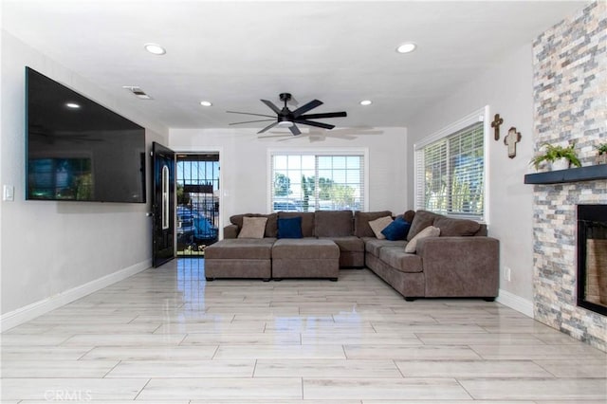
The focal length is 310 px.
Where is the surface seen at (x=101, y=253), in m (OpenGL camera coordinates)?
(-2.56, -0.65, -3.90)

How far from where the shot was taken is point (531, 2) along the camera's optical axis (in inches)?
88.6

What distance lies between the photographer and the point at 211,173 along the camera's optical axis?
6.18 metres

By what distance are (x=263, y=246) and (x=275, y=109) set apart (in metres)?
1.84

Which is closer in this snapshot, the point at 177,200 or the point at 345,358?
the point at 345,358

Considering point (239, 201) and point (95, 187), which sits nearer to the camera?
point (95, 187)

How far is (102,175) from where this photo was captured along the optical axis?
3.46m

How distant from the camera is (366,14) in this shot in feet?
7.75

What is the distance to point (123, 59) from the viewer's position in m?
3.06

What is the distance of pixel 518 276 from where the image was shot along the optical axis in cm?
299

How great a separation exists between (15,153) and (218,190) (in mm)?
3546

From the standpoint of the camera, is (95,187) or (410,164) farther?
(410,164)

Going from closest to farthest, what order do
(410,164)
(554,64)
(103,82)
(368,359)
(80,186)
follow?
(368,359) → (554,64) → (80,186) → (103,82) → (410,164)

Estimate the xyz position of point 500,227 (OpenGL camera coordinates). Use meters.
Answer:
(2.08, -0.27, -3.26)

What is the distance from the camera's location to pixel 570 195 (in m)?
2.43

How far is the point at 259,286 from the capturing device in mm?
3953

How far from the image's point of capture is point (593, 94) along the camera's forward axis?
226cm

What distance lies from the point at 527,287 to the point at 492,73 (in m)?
2.25

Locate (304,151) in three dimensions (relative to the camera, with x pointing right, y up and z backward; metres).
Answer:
(0.03, 0.98, -5.96)

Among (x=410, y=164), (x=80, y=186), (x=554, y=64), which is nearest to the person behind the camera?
(x=554, y=64)

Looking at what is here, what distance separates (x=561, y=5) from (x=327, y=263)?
3.36 metres

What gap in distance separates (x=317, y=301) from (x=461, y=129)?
2858mm

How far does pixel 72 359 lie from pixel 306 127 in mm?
4838
